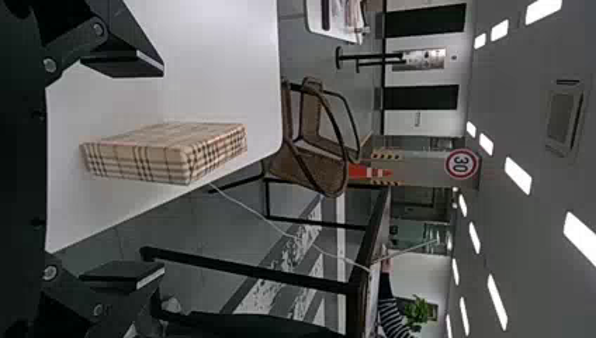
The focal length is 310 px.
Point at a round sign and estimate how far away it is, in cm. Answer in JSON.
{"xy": [463, 164], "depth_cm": 439.8}
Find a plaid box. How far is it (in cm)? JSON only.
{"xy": [167, 152], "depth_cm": 23.0}
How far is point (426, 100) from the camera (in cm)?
946.4
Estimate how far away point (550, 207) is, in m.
3.626
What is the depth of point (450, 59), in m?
8.911
